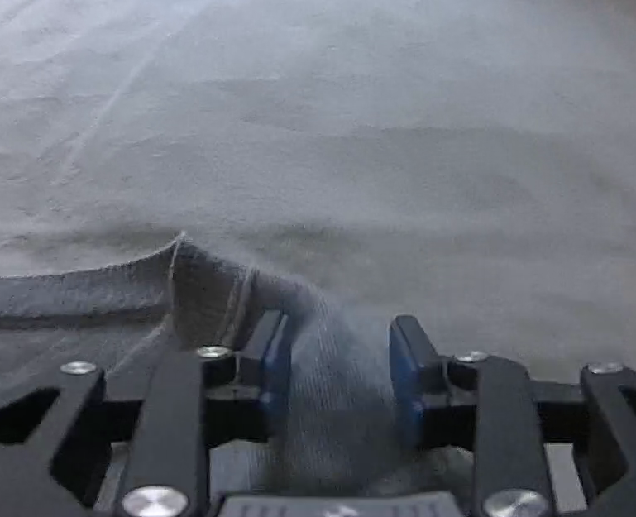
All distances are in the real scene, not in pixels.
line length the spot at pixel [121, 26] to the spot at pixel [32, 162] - 6.4 in
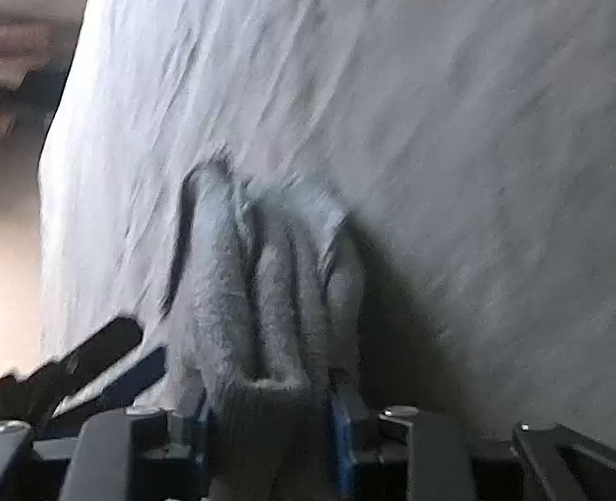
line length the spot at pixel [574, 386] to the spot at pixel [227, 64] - 14.8 in
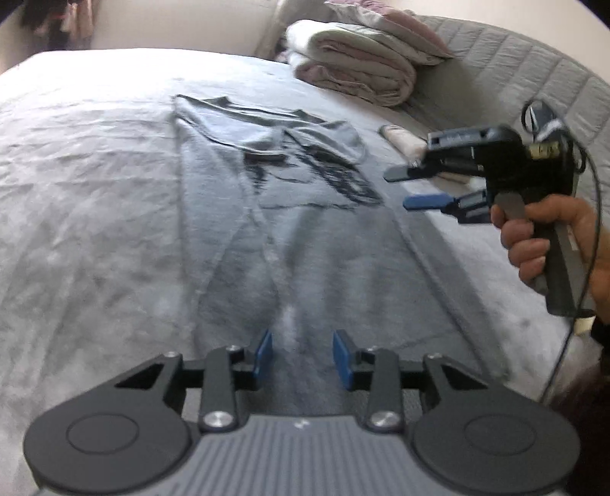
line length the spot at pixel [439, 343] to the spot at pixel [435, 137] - 6.7 in
